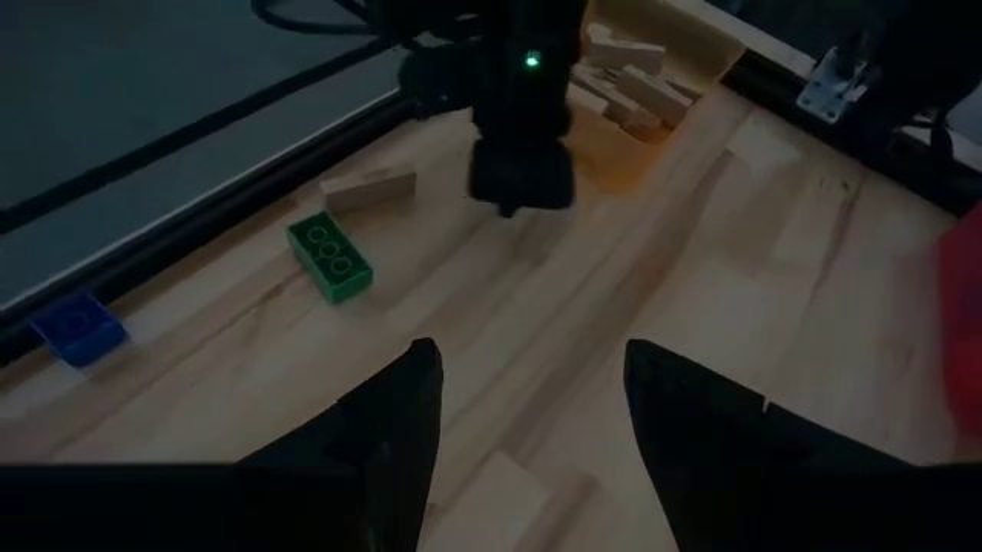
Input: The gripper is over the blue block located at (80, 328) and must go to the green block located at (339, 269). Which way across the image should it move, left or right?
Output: right
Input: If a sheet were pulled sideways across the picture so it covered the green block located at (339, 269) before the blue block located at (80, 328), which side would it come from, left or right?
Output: right
